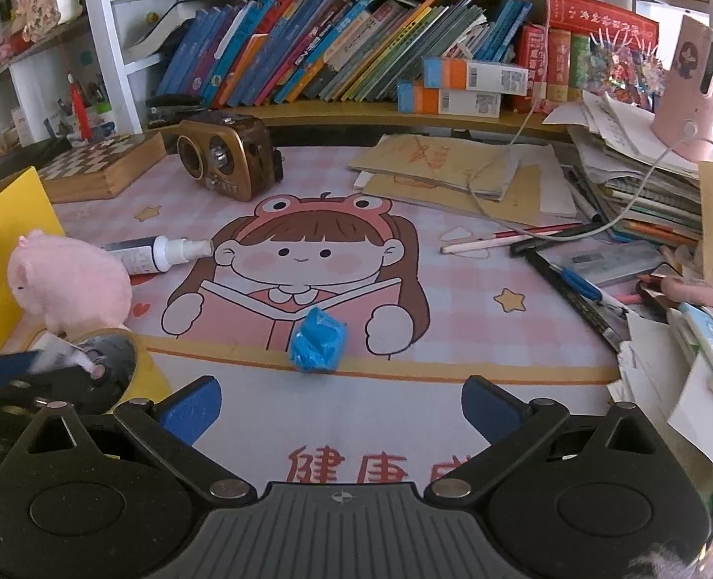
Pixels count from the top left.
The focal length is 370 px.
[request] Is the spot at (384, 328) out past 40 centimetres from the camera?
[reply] no
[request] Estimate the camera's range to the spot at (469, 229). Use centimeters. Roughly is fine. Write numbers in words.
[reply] thirty-three centimetres
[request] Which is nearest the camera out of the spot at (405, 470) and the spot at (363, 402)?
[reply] the spot at (405, 470)
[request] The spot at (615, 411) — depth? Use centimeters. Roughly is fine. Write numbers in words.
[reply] seven centimetres
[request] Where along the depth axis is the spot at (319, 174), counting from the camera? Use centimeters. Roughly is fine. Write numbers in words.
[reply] forty-three centimetres
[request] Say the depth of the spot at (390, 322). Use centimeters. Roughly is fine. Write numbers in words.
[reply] twenty-six centimetres
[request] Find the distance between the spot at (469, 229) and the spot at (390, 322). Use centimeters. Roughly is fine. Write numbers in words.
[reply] thirteen centimetres
